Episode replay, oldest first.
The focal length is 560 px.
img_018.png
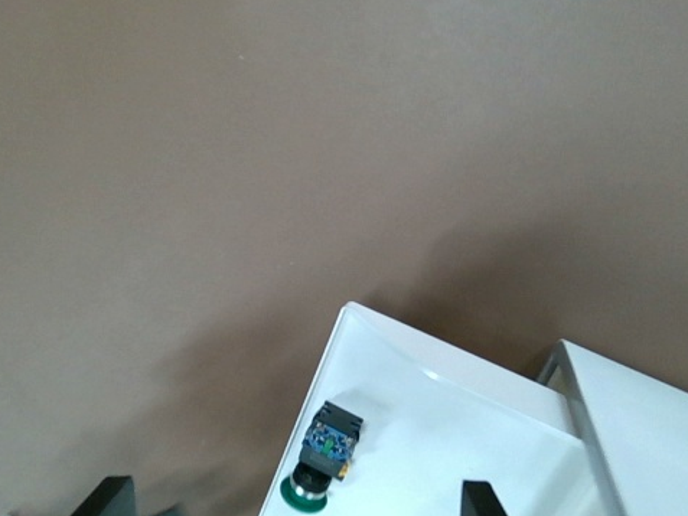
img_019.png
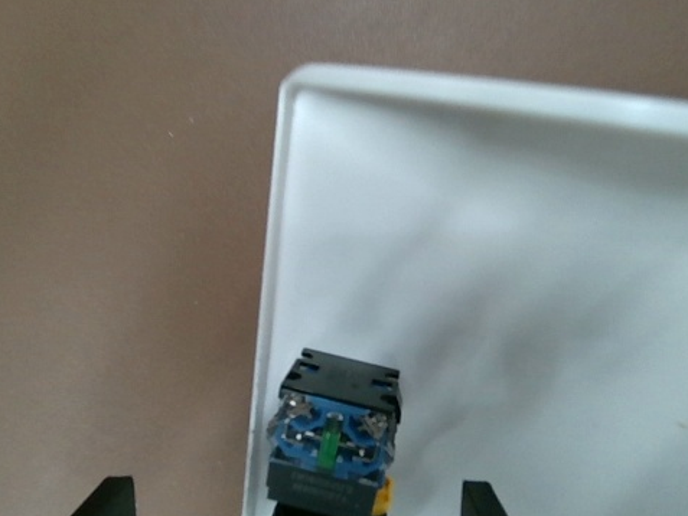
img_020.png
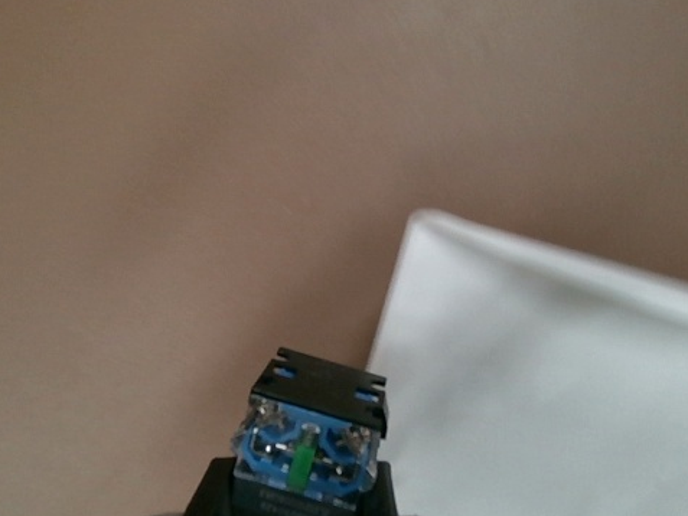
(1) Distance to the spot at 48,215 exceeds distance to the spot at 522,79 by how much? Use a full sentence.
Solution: Depth-wise, the spot at 48,215 exceeds the spot at 522,79 by 62 millimetres.
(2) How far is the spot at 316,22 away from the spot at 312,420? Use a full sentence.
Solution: A straight line from the spot at 316,22 to the spot at 312,420 would be 222 millimetres long.
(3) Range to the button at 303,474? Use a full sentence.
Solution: The distance from the camera to the button at 303,474 comes out to 138 millimetres.
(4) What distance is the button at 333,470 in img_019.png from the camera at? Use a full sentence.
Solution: The camera sees the button at 333,470 in img_019.png at a depth of 177 millimetres.
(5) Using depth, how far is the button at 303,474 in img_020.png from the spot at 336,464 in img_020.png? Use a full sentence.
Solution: The distance from the button at 303,474 in img_020.png to the spot at 336,464 in img_020.png is 9 millimetres.
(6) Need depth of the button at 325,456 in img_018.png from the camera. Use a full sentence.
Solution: From the look of it, the button at 325,456 in img_018.png is 404 millimetres from the camera.
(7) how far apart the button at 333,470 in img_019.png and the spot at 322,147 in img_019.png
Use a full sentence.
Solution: A string stretched from the button at 333,470 in img_019.png to the spot at 322,147 in img_019.png would measure 131 millimetres.
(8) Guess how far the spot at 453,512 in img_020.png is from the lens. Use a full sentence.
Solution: Along the camera's viewing axis, the spot at 453,512 in img_020.png is 322 millimetres out.
